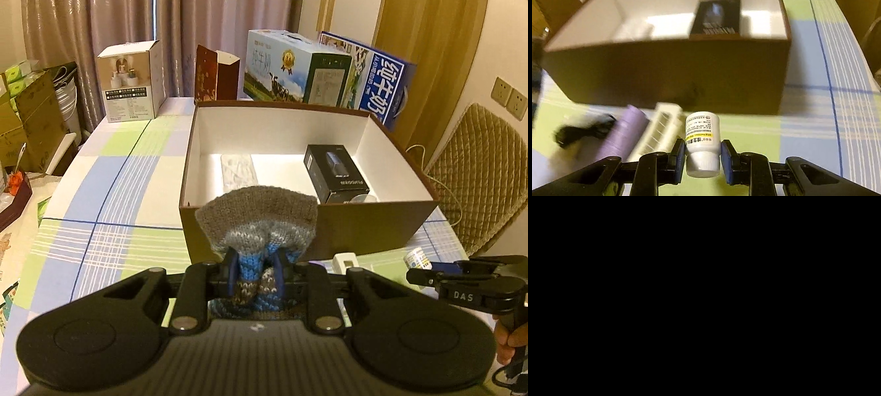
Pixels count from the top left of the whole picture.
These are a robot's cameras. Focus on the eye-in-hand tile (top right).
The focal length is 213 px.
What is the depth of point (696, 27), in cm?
31.4
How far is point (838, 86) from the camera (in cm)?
25.6
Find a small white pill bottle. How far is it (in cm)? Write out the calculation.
Position in the image: (702, 141)
Edge pixels: (701, 111), (704, 178)
Apparent size = √((704 − 701)² + (178 − 111)²) = 67 px
Real size ≈ 4.4 cm
Depth = focal length × real size ÷ apparent size = 213 × 4.4 ÷ 67 = 14.0 cm
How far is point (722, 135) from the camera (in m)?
0.246
